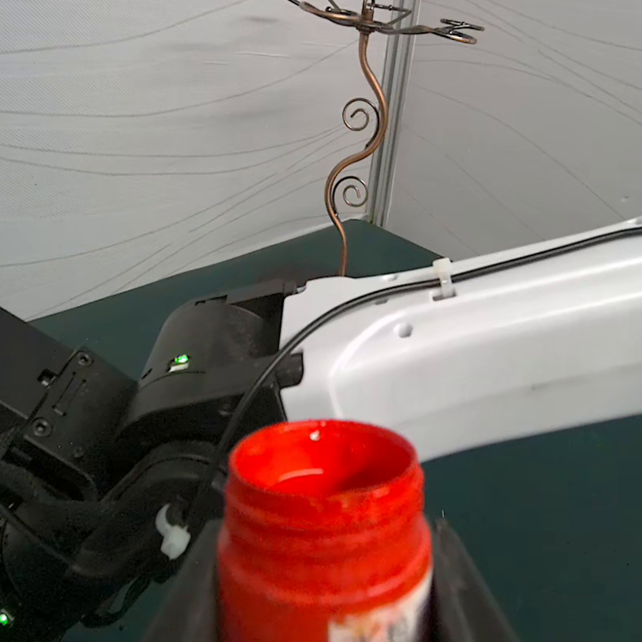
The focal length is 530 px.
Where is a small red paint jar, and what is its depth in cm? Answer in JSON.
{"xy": [302, 638], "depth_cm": 6.9}
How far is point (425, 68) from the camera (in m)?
0.839
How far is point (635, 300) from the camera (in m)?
0.147
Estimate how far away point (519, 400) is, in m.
0.153
